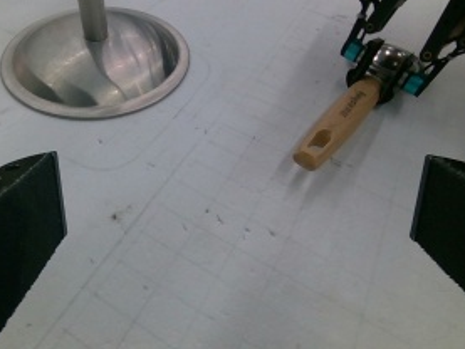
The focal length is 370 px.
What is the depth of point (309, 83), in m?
0.298
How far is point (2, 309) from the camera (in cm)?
6.7
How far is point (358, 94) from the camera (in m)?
0.263
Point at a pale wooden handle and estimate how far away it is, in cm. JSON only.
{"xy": [338, 123], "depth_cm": 24.1}
